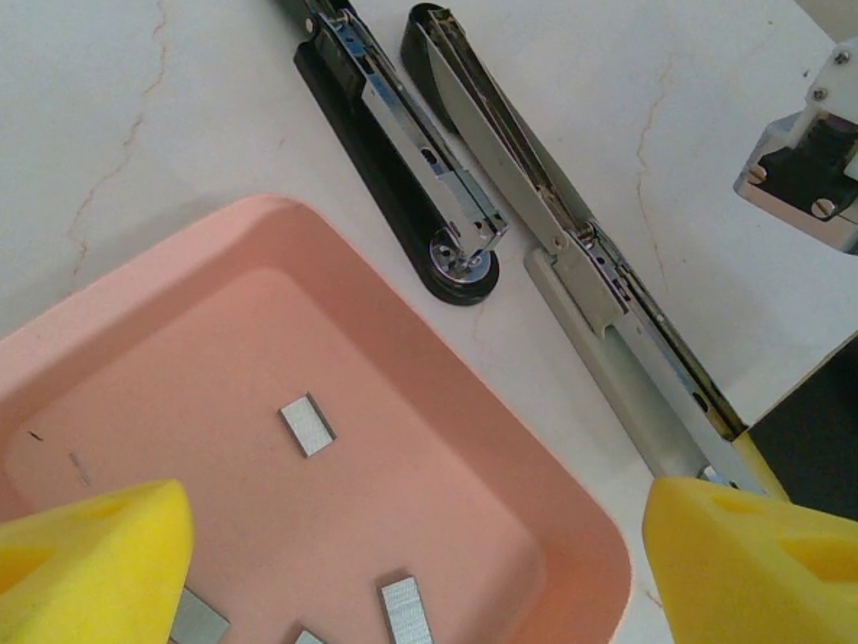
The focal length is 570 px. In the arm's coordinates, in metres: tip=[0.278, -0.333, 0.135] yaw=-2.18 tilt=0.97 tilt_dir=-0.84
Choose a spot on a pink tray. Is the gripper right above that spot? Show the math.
Pink tray: pixel (582, 528)
Where the gripper would land: (313, 551)
Gap right in the picture ≈ 0.085 m
Gap up in the picture ≈ 0.006 m
Picture right, in the arm's axes = (cos(yaw), sin(yaw)) = (cos(-2.18), sin(-2.18)) = (-0.572, -0.820)
Picture up, in the arm's axes = (-sin(yaw), cos(yaw)) = (0.820, -0.572)
Move = gap right × picture right + gap up × picture up = 0.085 × (-0.572, -0.820) + 0.006 × (0.820, -0.572) = (-0.044, -0.073) m
New position = tip + move = (0.278, -0.333) + (-0.044, -0.073) = (0.234, -0.406) m
Length of the move = √((-0.044)² + (-0.073)²) = 0.085 m
Lined up (within 0.02 m)? 0.085 ≥ 0.02, so no
